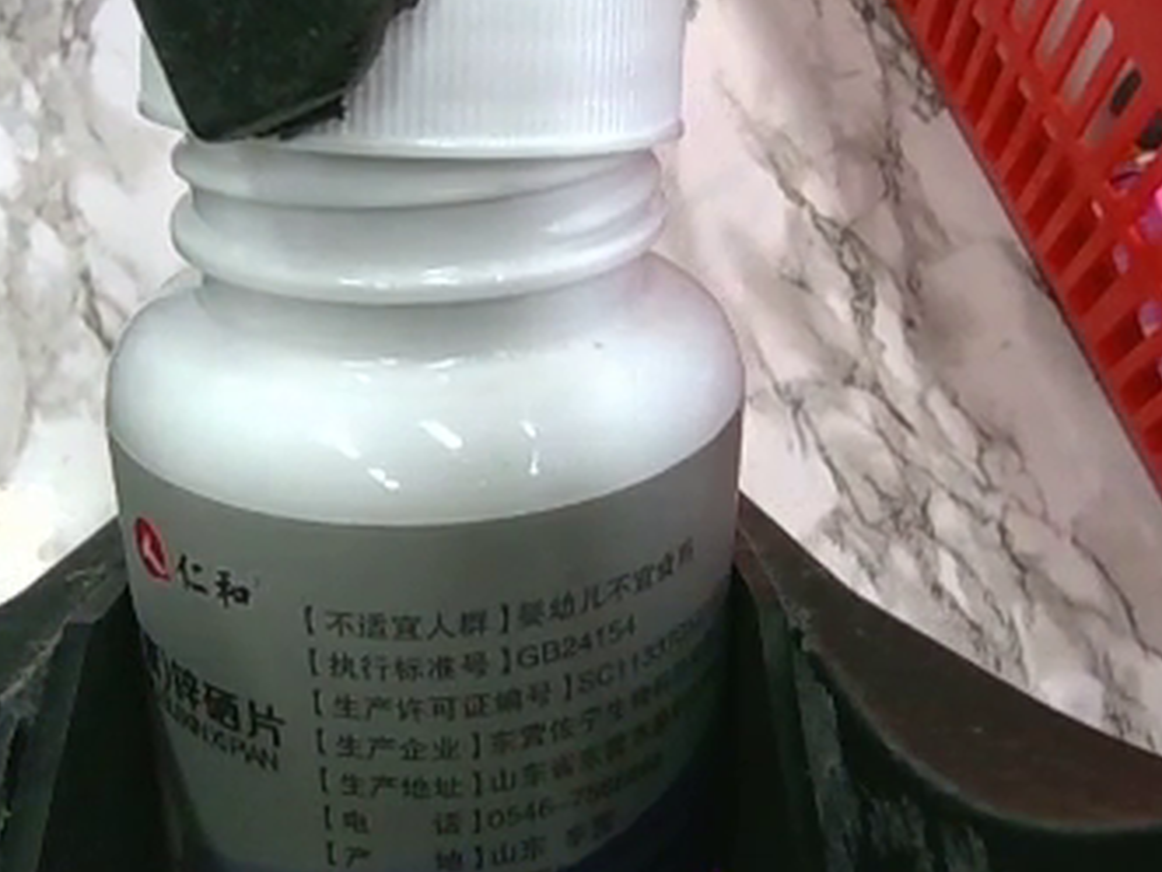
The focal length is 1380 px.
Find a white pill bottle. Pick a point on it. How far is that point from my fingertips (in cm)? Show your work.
Where the fingertips would meet: at (450, 518), depth: about 14.9 cm
White pill bottle: at (428, 681), depth: about 9.6 cm
Forward = object depth - fingertip depth = 9.6 - 14.9 = -5.3 cm
Right of the fingertips: about 0.1 cm
Down from the fingertips: about 0.4 cm
Total distance = sqrt(forward^2 + right^2 + down^2) = sqrt((-5.3)^2 + 0.1^2 + 0.4^2) = 5.3 cm
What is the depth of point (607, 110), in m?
0.10
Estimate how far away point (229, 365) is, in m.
0.10
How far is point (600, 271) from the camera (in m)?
0.10
